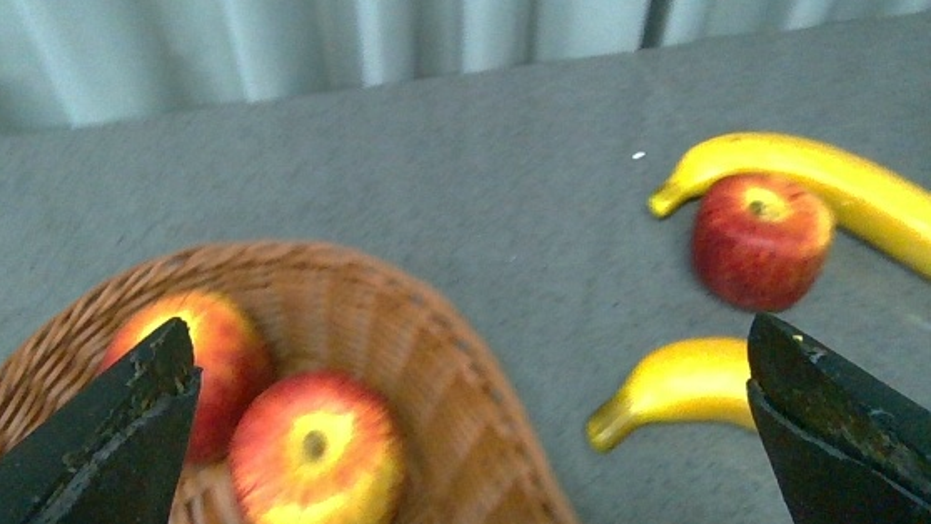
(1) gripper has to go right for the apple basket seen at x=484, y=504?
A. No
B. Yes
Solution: B
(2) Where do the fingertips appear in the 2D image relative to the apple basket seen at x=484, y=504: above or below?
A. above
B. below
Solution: A
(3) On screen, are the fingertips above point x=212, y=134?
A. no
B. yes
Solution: A
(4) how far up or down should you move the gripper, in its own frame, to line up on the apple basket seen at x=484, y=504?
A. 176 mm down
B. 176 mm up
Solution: A
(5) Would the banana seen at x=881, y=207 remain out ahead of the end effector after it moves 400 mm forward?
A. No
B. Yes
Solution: A
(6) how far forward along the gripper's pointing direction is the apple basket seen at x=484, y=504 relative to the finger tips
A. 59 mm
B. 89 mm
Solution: B
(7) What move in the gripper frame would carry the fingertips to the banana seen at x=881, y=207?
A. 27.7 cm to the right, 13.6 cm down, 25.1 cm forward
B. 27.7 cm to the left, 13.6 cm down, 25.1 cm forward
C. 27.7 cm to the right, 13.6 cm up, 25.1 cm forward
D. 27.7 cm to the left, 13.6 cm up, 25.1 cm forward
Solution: A
